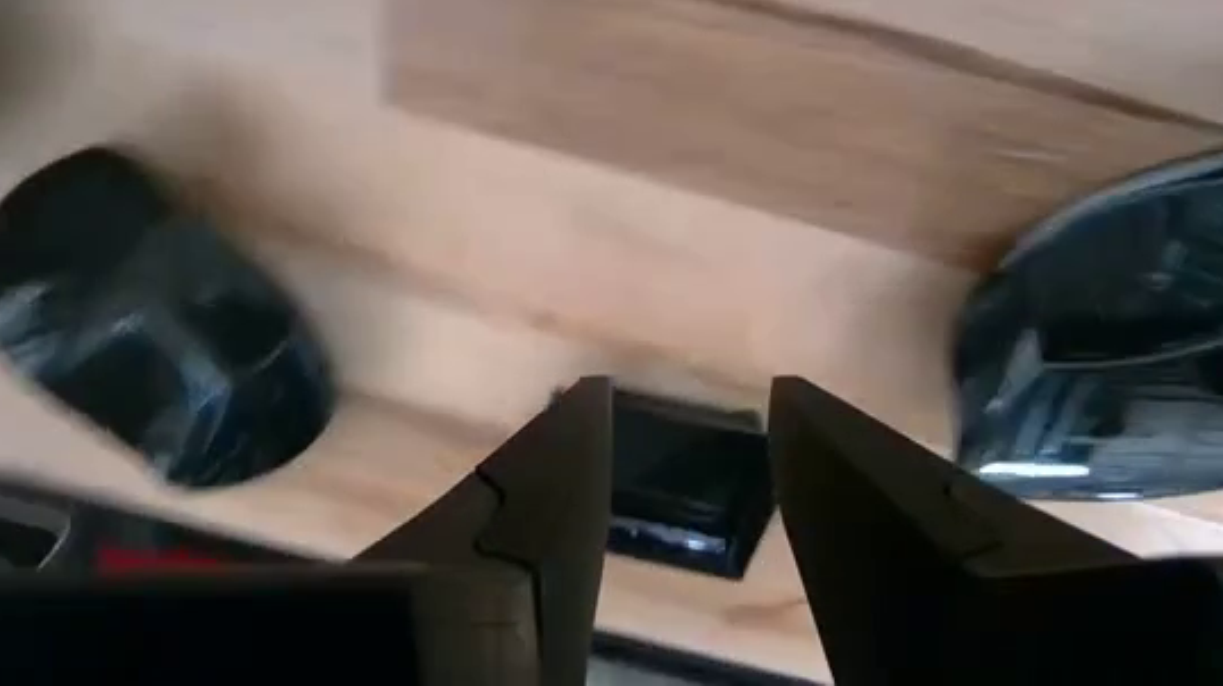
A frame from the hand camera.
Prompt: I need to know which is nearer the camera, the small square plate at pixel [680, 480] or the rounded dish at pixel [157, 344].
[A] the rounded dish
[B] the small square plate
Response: A

